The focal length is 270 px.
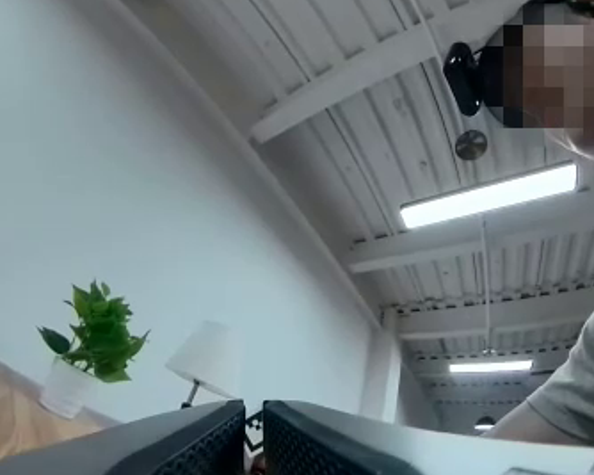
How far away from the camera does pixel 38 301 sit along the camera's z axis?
0.800m

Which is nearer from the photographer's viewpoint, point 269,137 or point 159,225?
point 159,225

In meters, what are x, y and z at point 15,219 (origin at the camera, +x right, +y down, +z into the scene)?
(-1.194, -0.102, 0.776)

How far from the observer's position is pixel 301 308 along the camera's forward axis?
88.48 inches

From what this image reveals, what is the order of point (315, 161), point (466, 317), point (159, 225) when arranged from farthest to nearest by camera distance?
1. point (466, 317)
2. point (315, 161)
3. point (159, 225)

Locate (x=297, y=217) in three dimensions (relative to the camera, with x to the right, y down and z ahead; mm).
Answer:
(11, -175, 2399)

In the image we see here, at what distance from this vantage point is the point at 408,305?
3606 mm

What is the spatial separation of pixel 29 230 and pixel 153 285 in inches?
26.42

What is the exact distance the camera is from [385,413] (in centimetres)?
270.7

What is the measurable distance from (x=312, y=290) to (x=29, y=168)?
2234 mm

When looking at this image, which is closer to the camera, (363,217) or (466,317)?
(363,217)

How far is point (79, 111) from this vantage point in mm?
1078

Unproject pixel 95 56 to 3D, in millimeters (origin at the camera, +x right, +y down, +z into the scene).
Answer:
(-1157, -1140, 1178)

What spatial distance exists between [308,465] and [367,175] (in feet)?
8.316

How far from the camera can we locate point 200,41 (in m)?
1.767

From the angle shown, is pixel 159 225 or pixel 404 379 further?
pixel 404 379

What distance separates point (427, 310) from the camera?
353.7 centimetres

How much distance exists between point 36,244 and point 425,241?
2976 millimetres

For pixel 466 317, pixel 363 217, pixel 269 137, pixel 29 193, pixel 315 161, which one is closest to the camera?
pixel 29 193

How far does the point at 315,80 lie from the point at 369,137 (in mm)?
660

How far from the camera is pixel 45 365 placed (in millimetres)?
755

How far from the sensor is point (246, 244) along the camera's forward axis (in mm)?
1877

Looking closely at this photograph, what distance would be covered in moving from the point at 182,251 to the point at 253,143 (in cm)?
104.6
